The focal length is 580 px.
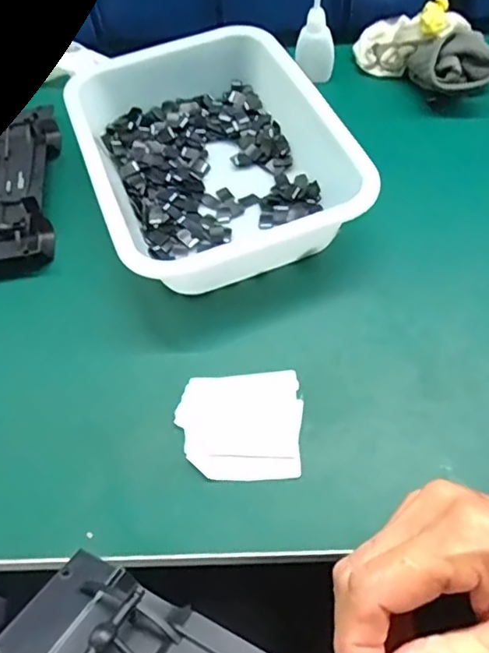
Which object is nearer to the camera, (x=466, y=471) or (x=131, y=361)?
(x=466, y=471)

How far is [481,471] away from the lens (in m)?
0.347

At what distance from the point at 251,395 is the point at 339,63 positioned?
35.7 centimetres

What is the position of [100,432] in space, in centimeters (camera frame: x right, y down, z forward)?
(-9.4, 6.9, 37.7)

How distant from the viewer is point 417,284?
42.9 centimetres

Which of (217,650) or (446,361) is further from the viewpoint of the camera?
(446,361)

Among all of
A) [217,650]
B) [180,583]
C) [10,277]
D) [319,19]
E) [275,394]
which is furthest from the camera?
[319,19]

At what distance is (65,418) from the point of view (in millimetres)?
383

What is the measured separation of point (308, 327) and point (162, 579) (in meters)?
0.186

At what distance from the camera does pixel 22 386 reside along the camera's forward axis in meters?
0.396

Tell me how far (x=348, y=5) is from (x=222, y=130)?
0.190 m

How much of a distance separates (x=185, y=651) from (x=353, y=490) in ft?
0.453

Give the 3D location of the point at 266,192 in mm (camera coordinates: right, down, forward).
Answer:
(18, -111, 478)

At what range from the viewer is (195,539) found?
332 millimetres

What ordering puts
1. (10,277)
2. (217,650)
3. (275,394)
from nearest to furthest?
1. (217,650)
2. (275,394)
3. (10,277)

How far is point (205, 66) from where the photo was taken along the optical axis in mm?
514

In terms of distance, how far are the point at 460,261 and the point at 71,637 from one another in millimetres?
361

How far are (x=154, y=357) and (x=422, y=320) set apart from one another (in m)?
0.190

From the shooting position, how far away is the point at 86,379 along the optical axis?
39.5 centimetres

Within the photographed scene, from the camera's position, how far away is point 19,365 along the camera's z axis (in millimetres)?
403

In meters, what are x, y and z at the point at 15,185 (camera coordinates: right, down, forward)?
(-0.189, -0.116, 0.476)

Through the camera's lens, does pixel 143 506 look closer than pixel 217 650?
No

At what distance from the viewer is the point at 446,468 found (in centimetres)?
34.8
